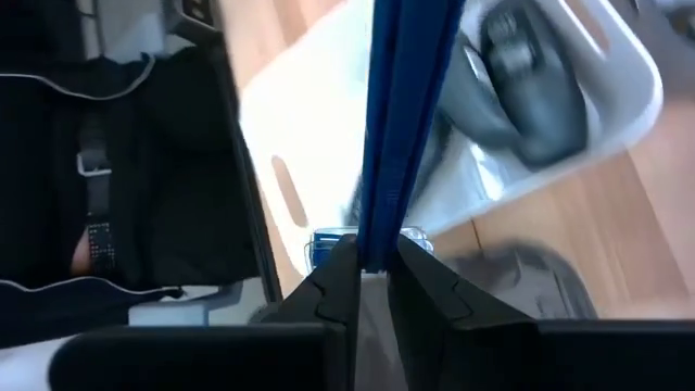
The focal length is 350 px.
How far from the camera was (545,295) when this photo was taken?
0.215 meters

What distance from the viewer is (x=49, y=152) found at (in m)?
0.583

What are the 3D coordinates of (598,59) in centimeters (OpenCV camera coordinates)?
(11.8, -6.3, 16.3)

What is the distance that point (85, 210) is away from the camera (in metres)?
0.611

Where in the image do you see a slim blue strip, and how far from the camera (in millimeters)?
[393, 120], 59 millimeters

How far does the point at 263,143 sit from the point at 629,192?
221 millimetres

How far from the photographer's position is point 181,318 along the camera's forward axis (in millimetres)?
641

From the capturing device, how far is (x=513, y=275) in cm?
22.4

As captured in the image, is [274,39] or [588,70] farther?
[274,39]

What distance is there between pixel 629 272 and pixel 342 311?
0.208 meters

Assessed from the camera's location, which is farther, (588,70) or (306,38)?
(306,38)

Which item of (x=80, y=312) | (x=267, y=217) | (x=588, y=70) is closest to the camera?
(x=588, y=70)

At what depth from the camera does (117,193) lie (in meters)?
0.604

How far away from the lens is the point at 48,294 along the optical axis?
0.600m

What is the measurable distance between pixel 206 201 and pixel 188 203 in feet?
0.120

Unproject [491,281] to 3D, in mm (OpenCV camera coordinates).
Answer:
(96, 58, 230)

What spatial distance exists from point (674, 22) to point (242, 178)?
32.9cm

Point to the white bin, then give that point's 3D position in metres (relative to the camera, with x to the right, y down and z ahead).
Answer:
(325, 129), at (-0.017, -0.054, 0.297)

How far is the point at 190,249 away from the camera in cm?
59.8
